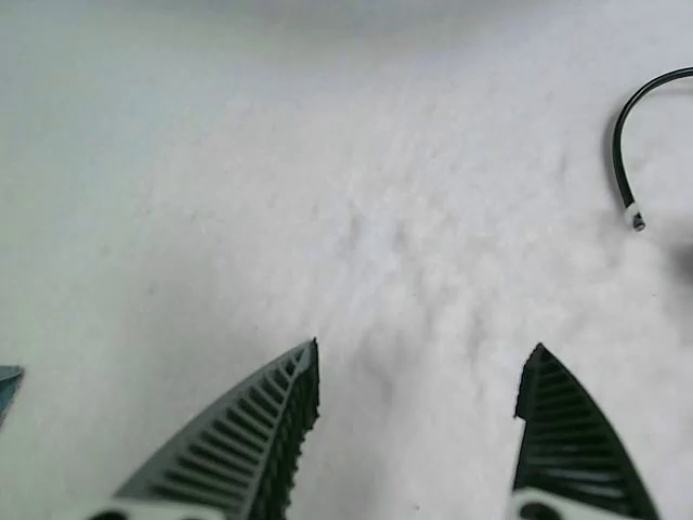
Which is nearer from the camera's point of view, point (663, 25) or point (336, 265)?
point (336, 265)

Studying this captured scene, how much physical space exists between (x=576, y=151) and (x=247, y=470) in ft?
0.542

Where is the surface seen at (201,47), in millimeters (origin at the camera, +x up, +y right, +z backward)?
(100, -65, -239)

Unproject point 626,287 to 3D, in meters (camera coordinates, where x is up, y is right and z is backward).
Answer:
(-0.011, 0.094, -0.160)

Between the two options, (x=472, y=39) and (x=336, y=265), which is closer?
(x=336, y=265)

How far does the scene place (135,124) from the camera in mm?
224

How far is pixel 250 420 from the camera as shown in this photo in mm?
93

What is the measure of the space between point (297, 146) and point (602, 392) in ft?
0.464

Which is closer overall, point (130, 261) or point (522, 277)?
point (522, 277)

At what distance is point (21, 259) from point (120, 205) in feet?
0.145

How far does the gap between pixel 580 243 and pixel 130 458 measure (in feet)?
0.542

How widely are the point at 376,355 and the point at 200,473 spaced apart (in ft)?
0.289

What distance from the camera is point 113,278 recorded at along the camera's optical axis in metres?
0.190

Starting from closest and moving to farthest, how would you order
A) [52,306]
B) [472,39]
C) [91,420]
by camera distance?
[91,420]
[52,306]
[472,39]

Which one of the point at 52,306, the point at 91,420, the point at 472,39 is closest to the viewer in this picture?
the point at 91,420

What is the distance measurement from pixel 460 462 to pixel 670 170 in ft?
0.416

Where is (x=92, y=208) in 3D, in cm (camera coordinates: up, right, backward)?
(1.9, -10.2, -20.6)

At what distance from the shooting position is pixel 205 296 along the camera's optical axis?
181mm

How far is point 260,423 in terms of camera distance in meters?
0.096

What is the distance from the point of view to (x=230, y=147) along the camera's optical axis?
210 millimetres

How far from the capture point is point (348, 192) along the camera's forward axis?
0.192 meters

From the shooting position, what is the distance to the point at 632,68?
19.9cm

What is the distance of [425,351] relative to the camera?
0.160m
